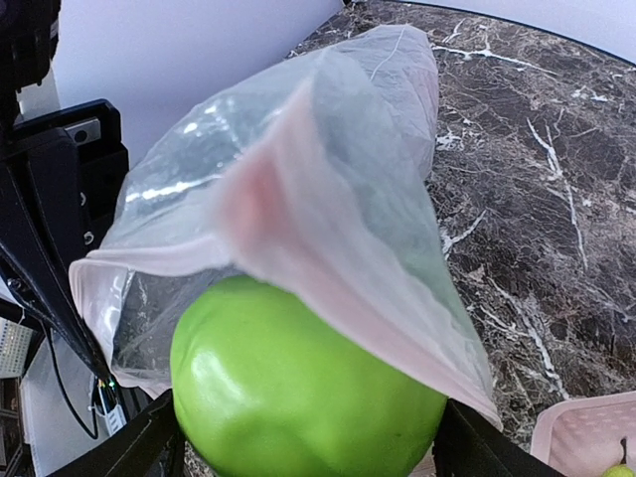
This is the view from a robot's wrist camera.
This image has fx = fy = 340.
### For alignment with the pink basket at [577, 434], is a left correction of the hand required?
no

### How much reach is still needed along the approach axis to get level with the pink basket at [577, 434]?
Around 2.6 cm to go.

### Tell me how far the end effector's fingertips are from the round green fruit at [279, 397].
I'd put it at 3.6 cm.

